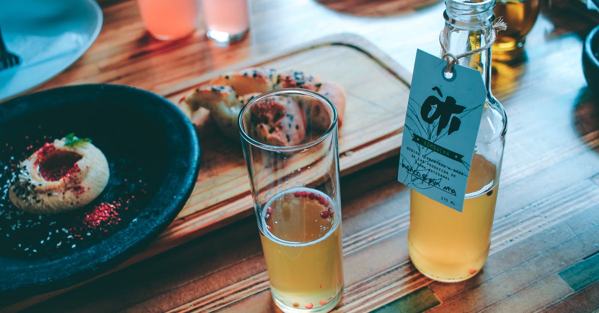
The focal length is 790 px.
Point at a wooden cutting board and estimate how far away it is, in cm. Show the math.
Location: (356, 134)
Edges: (126, 264), (396, 65)
Apparent size = sqrt((396 - 126)**2 + (264 - 65)**2) = 335 px
True size ~ 27.6 cm
Distance = focal length * true size / apparent size = 790 * 27.6 / 335 = 65.1 cm
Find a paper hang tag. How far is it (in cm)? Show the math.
Location: (440, 130)
Edges: (435, 200), (446, 61)
Apparent size = sqrt((446 - 435)**2 + (200 - 61)**2) = 139 px
True size ~ 8.4 cm
Distance = focal length * true size / apparent size = 790 * 8.4 / 139 = 47.7 cm
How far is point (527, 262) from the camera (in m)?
0.56
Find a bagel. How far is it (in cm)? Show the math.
Location: (254, 85)
Edges: (179, 101), (345, 106)
Apparent size = sqrt((345 - 179)**2 + (106 - 101)**2) = 166 px
True size ~ 13.5 cm
Distance = focal length * true size / apparent size = 790 * 13.5 / 166 = 64.2 cm
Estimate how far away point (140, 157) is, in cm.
63.5
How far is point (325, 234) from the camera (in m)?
0.50
